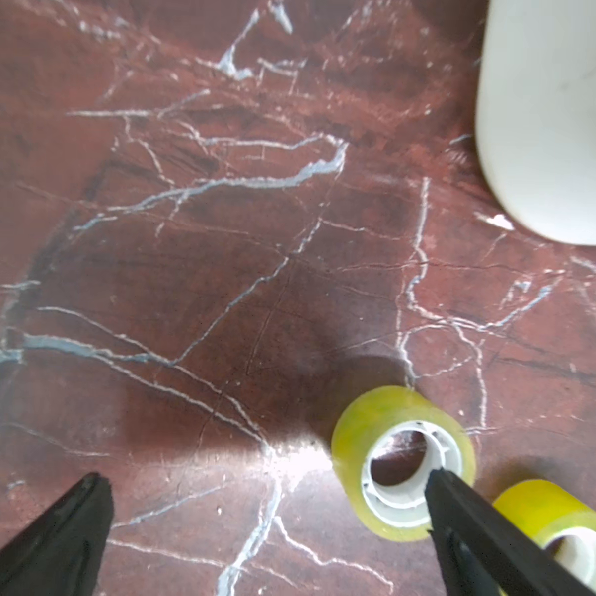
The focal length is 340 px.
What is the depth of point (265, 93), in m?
0.109
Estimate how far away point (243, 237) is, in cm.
11.3
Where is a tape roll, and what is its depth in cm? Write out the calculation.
Position in the image: (389, 412)
Edge pixels: (355, 511), (440, 409)
Apparent span = √((440 − 355)² + (511 − 409)²) = 133 px
Actual span ≈ 4.2 cm
Distance = focal length × actual span ÷ apparent span = 340 × 4.2 ÷ 133 = 10.7 cm
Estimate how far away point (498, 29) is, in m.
0.102
